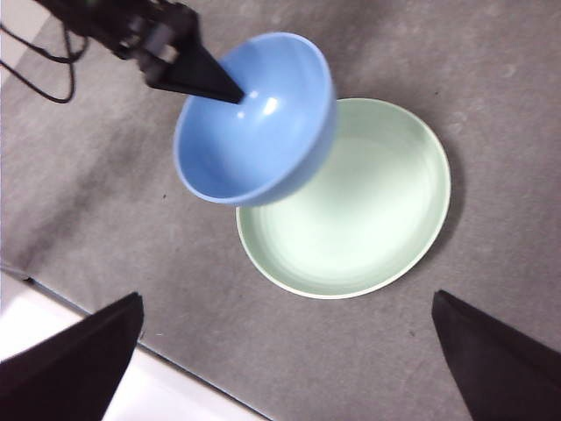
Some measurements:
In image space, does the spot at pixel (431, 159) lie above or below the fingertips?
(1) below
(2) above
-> 2
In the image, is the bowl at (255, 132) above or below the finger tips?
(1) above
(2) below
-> 1
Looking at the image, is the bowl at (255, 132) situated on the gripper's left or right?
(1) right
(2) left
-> 2
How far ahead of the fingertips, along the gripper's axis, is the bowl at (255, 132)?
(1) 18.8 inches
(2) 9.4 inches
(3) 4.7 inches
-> 2
